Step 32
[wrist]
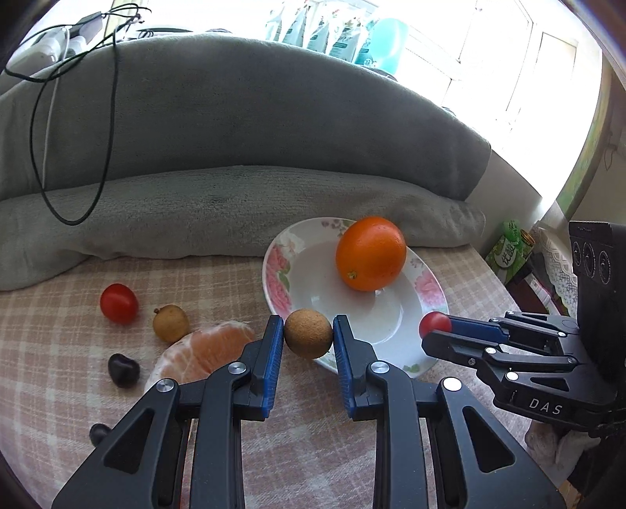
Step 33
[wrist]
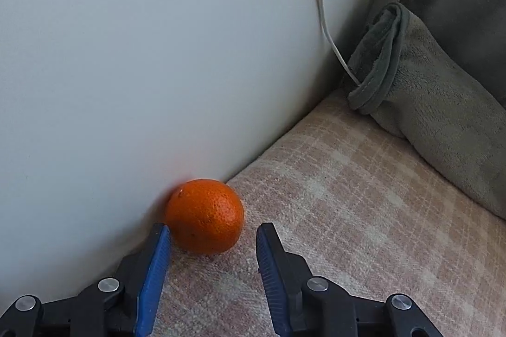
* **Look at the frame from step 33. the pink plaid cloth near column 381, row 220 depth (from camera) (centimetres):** 15.3
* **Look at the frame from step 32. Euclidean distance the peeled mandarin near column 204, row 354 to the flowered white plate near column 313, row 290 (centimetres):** 11.0
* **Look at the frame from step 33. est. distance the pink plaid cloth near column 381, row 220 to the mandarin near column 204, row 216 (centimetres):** 11.7
